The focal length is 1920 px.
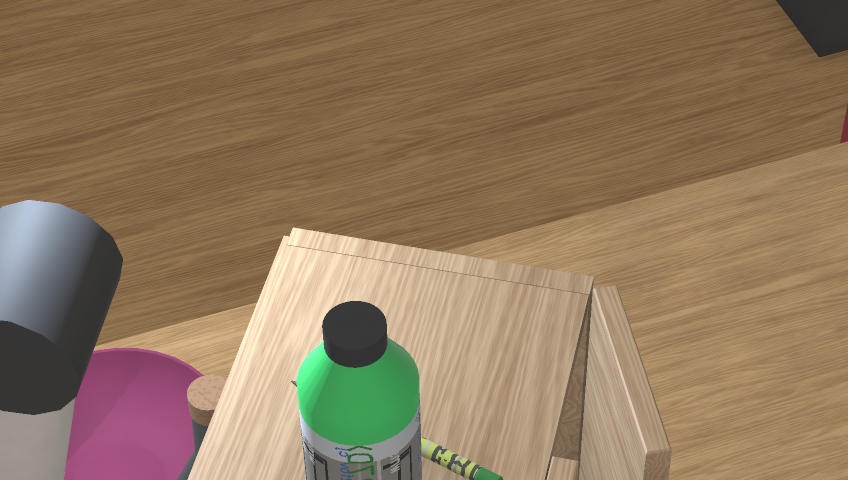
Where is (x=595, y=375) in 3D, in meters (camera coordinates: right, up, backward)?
(0.099, -0.078, -1.109)

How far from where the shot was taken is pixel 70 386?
1.034 m

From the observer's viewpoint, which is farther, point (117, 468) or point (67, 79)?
point (67, 79)

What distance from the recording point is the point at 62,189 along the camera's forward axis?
2.893m

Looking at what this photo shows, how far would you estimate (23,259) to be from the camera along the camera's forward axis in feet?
3.386

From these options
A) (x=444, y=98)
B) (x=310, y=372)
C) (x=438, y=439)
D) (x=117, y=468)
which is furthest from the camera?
(x=444, y=98)

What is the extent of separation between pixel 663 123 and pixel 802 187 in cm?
117.5

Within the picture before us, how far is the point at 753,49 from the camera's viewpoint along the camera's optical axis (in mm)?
3088

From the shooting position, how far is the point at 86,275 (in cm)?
104.6

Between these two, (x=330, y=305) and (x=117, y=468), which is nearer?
(x=330, y=305)

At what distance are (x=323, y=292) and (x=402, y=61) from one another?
2025 mm

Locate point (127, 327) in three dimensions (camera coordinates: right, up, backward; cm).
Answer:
(-41.8, -12.3, -270.2)

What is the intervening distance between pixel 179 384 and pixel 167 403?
0.022m

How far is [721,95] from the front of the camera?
301.4cm

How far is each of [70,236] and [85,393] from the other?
0.580 meters

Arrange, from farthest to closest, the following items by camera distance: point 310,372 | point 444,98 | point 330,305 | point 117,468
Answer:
point 444,98 → point 117,468 → point 330,305 → point 310,372

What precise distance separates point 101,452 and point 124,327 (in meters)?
1.116

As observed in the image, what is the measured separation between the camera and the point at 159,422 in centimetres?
160.9

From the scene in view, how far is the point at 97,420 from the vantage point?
1.611 metres

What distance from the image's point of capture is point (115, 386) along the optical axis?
1.613 metres

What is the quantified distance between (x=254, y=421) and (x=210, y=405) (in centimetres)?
24.0

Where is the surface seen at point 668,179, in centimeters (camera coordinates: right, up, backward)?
(36.8, 9.1, -288.8)
